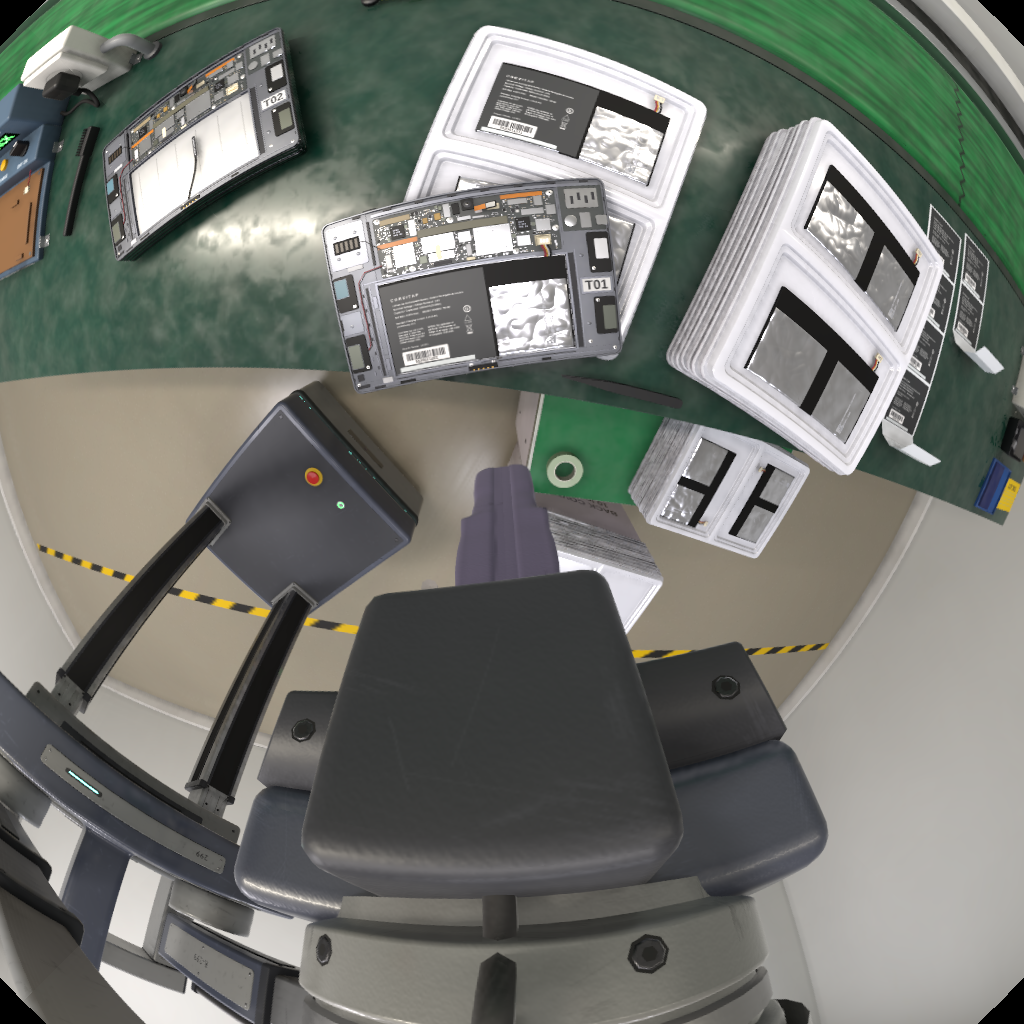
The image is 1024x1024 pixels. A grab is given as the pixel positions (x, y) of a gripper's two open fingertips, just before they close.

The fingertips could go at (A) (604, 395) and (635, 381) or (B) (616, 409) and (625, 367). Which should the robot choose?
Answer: B

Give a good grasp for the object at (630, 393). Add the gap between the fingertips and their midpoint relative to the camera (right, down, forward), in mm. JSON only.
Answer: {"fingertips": [[615, 404], [624, 371]], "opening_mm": 34, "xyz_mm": [101, -116, 370]}

